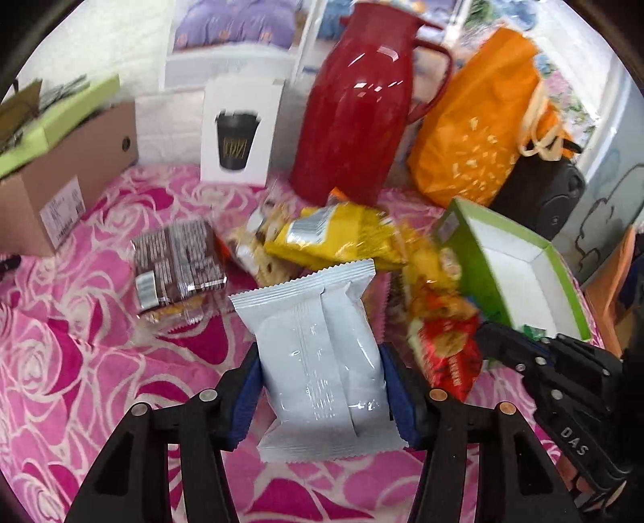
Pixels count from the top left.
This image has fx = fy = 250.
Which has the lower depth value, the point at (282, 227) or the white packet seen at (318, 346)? The white packet seen at (318, 346).
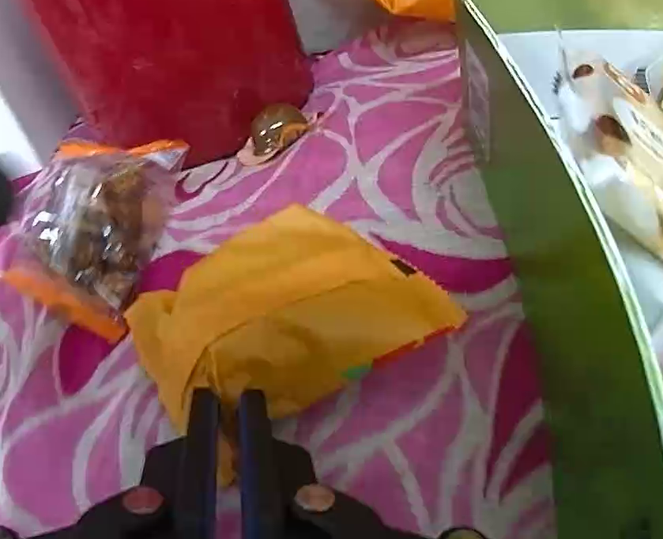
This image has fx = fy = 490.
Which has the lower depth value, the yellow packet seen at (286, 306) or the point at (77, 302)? The yellow packet seen at (286, 306).
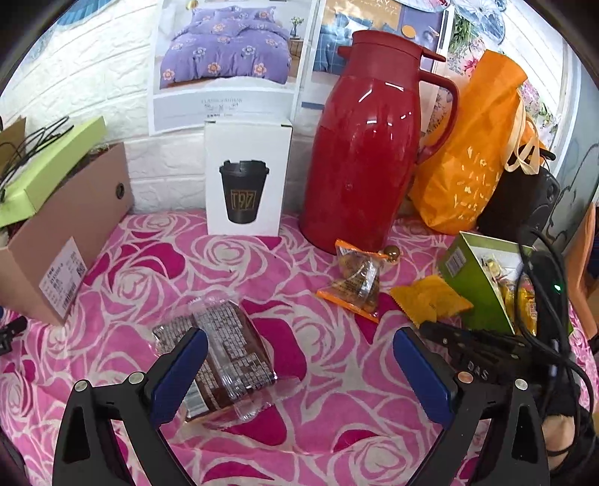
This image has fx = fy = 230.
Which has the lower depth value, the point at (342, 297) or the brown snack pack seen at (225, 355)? The brown snack pack seen at (225, 355).
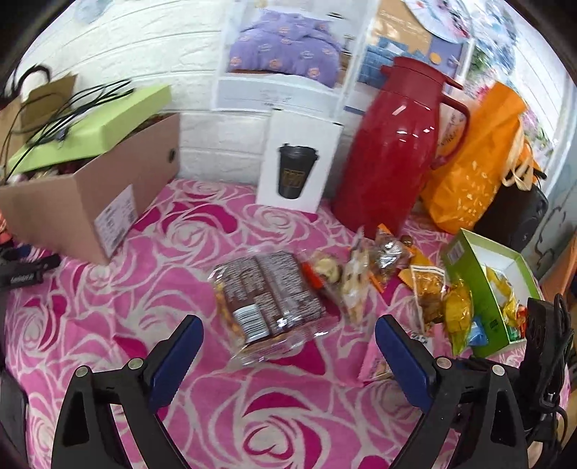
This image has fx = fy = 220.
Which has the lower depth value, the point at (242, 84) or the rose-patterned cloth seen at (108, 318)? The rose-patterned cloth seen at (108, 318).
